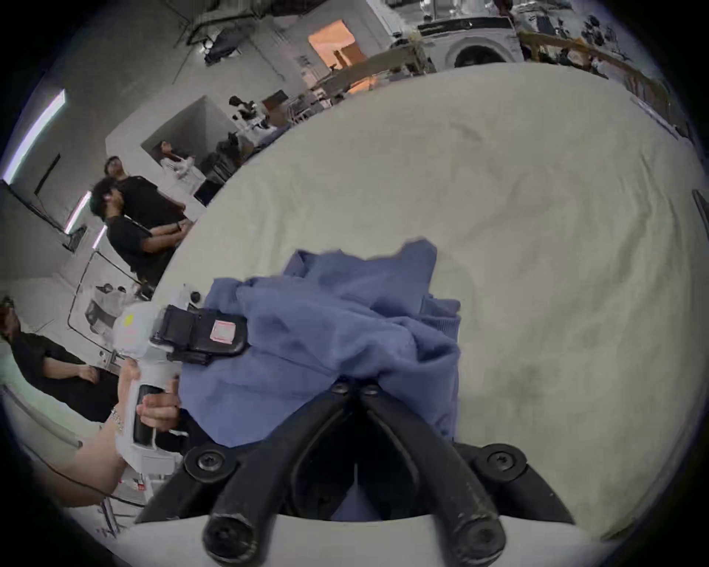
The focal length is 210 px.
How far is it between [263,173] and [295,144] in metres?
0.148

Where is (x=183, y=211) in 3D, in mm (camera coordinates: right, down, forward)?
(-1662, -700, 1518)

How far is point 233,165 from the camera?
3869 millimetres

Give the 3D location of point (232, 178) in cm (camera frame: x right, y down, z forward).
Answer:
(-62.7, -54.1, 87.5)

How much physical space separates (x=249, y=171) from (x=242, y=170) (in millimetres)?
216

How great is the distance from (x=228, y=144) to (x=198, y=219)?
427.3 centimetres

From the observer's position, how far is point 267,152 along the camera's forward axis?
73.1 centimetres

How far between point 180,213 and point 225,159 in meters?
3.394

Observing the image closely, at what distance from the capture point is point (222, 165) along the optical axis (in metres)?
3.728

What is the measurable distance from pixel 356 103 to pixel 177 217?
182.4 centimetres

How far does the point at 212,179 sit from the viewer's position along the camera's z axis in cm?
351.3

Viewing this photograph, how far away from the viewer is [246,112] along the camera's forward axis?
2.484 metres

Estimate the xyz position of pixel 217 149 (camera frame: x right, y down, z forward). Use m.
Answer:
(-3.130, -3.068, 3.473)

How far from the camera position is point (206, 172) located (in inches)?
128.85

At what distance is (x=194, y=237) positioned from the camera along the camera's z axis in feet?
2.043

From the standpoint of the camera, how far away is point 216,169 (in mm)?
3552

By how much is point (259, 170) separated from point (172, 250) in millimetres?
934

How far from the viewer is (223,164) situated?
12.201 ft
